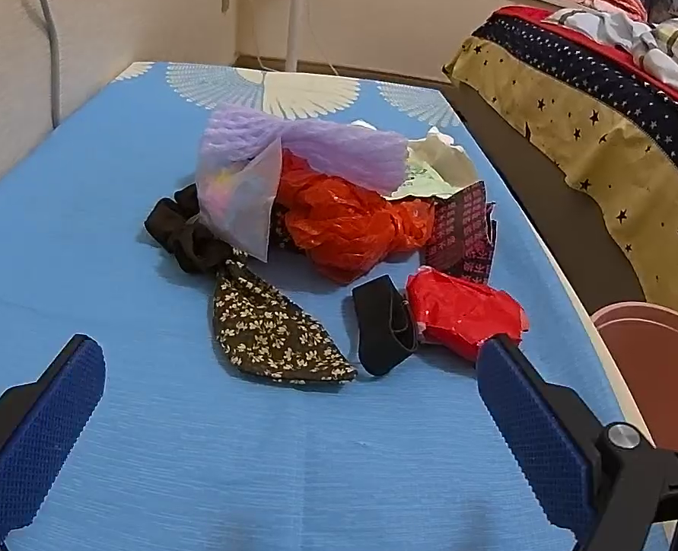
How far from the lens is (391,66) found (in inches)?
61.73

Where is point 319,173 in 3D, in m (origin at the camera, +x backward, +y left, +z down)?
(-0.286, 0.012, -0.063)

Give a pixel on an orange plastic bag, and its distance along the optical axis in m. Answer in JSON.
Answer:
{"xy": [342, 224], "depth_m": 0.276}

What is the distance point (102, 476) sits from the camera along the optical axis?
0.178 metres

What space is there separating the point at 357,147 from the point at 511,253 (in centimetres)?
16.0

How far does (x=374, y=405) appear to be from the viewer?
9.41 inches

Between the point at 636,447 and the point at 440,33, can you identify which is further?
the point at 440,33

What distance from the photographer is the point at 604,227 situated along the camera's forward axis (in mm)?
602

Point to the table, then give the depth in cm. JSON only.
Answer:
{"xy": [49, 258], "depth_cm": 27.3}

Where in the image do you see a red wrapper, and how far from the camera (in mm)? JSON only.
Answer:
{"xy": [464, 311], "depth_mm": 272}

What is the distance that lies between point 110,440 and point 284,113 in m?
0.425

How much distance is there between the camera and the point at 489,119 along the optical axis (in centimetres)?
103.6

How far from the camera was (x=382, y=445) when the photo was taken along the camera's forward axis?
220 mm

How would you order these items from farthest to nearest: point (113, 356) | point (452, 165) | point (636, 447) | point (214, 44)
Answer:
1. point (214, 44)
2. point (452, 165)
3. point (113, 356)
4. point (636, 447)

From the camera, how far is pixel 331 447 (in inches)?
8.47

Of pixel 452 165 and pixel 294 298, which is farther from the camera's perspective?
pixel 452 165

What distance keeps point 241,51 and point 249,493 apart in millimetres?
1599

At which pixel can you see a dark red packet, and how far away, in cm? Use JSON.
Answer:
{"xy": [460, 231], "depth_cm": 32.5}

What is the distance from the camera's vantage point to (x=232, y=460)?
201mm

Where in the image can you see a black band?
[380, 323]

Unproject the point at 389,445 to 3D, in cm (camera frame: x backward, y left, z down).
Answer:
(-22.1, -2.6, 8.4)

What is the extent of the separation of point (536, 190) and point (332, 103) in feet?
1.498
